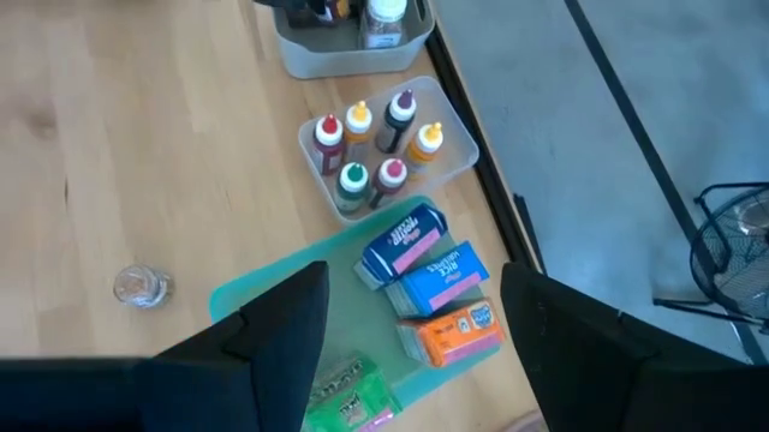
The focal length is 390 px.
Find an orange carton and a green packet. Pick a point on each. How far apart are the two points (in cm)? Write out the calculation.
Orange carton: pixel (454, 330), depth ≈ 34.0 cm
Green packet: pixel (349, 390), depth ≈ 31.6 cm
Gap across the image ≈ 9.9 cm
Depth gap = 34.0 - 31.6 = 2.4 cm
Straight-line distance = sqrt(gap across the image^2 + depth gap^2) = sqrt(9.9^2 + 2.4^2) = 10.2 cm
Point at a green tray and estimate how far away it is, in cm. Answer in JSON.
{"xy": [346, 297], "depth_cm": 45.4}
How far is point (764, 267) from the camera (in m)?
1.240
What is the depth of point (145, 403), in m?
0.036
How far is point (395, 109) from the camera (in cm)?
42.7
